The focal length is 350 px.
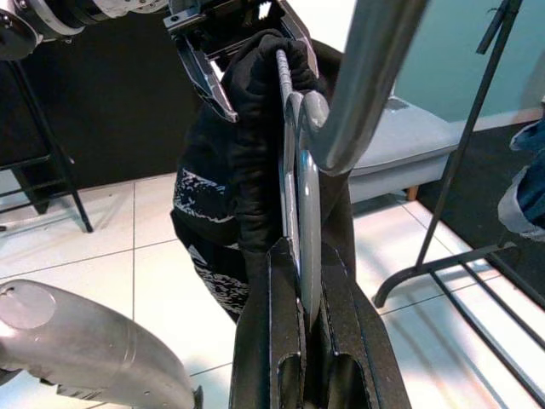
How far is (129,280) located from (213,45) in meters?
1.092

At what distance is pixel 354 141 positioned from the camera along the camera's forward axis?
2.51 inches

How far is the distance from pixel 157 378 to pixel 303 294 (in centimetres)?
43.7

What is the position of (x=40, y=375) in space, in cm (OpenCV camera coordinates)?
(-22.6, 17.1, 34.1)

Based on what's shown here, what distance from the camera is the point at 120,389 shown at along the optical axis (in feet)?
1.311

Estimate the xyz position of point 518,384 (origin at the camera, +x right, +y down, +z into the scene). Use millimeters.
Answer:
(600, 448, 844)

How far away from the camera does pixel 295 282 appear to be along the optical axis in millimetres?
75

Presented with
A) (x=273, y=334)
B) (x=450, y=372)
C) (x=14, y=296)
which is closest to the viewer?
(x=273, y=334)

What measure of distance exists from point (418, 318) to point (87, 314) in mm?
898

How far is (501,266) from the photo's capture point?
1080 mm

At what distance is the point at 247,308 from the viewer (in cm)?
7.4

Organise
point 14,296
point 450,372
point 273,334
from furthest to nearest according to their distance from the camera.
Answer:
1. point 450,372
2. point 14,296
3. point 273,334

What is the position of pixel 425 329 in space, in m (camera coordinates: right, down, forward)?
(0.425, 0.357, 0.955)

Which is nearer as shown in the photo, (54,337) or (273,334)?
(273,334)

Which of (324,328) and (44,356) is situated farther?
(44,356)

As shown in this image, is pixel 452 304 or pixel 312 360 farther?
pixel 452 304

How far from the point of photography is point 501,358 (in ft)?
2.705

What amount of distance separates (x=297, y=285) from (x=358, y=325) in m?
0.015

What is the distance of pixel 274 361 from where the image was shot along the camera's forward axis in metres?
0.061

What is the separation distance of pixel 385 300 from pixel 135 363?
2.548ft

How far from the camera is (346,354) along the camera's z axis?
0.207ft

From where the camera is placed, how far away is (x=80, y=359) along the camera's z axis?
34.9 centimetres

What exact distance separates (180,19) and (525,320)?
3.806ft
